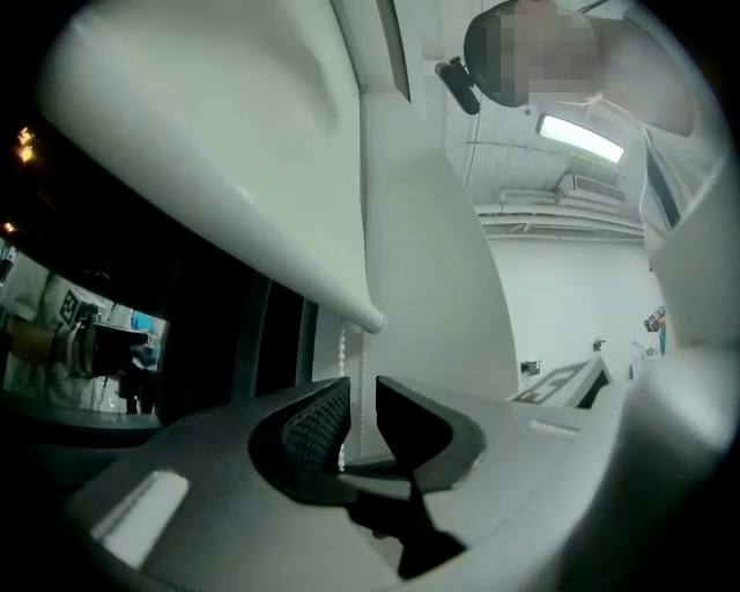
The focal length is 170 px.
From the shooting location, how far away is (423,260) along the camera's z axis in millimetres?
208

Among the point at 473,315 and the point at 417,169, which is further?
the point at 417,169

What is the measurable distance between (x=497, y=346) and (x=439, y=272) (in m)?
0.105

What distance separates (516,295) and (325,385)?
7.638ft

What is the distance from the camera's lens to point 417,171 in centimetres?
27.2

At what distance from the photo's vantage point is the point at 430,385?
15.8 cm

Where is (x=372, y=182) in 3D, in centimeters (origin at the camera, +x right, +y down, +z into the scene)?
(1.1, -20.5, 28.6)

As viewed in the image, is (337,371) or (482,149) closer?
(337,371)

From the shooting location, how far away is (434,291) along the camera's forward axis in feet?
0.629

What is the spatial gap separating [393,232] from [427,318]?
0.126 meters

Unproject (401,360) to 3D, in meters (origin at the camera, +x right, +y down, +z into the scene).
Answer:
(0.036, 0.070, 0.174)

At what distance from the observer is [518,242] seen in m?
1.812

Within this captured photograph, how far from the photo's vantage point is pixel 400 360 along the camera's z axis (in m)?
0.175

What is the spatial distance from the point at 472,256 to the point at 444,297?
6.8cm

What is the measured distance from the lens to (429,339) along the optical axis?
0.574 feet

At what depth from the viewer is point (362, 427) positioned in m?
0.157

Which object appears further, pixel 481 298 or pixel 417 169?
pixel 417 169

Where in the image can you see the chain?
[342,347]
